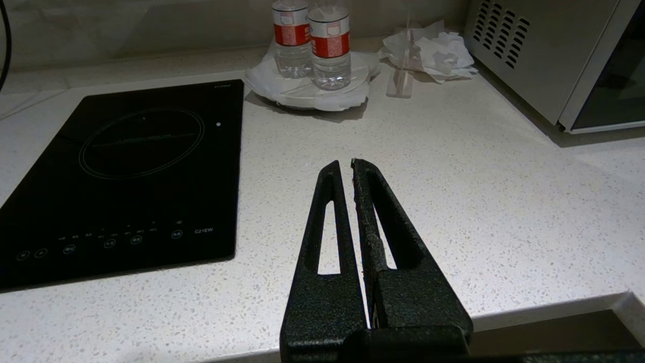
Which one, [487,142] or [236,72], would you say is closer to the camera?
[487,142]

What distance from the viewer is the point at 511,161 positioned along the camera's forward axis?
48.1 cm

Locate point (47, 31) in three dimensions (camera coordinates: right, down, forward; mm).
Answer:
(-524, -284, 637)

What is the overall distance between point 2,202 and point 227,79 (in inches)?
16.00

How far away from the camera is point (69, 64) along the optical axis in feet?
2.240

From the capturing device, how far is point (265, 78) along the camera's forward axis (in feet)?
1.930

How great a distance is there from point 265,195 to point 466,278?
0.849 feet

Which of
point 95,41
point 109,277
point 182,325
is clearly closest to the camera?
point 182,325

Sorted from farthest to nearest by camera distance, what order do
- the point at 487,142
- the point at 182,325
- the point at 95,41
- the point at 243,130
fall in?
the point at 95,41 > the point at 243,130 > the point at 487,142 > the point at 182,325

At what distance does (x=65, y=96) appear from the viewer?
67.2cm

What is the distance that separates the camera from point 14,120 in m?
0.614

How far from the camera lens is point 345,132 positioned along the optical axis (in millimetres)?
545

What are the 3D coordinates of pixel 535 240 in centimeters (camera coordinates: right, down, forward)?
(24.2, 6.7, 38.2)

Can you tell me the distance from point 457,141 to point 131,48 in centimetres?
64.8

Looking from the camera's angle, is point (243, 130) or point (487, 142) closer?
point (487, 142)

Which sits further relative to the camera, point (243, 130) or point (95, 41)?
point (95, 41)

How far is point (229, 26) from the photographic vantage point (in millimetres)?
675

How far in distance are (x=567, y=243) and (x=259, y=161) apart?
0.401 m

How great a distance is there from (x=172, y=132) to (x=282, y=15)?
264 mm

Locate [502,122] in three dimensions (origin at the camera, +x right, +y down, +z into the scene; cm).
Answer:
(29.3, -9.6, 55.0)

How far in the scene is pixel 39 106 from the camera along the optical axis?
2.129ft

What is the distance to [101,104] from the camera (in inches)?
24.92

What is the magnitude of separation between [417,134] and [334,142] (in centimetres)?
13.3
